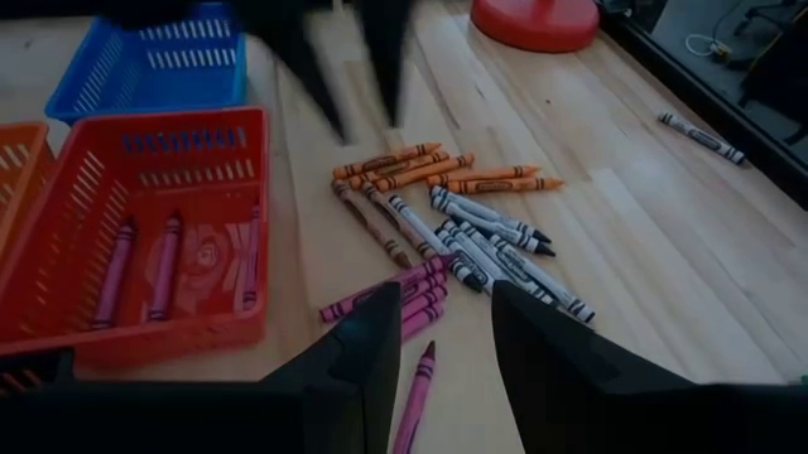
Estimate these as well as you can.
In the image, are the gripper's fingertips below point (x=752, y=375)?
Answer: No
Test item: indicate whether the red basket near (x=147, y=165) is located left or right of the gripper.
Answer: Left
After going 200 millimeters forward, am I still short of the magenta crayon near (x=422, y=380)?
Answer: No
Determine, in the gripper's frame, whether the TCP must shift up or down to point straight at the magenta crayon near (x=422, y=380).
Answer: Down
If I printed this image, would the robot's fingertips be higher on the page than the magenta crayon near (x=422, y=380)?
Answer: Yes
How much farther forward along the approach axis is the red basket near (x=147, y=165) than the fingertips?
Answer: 172 millimeters
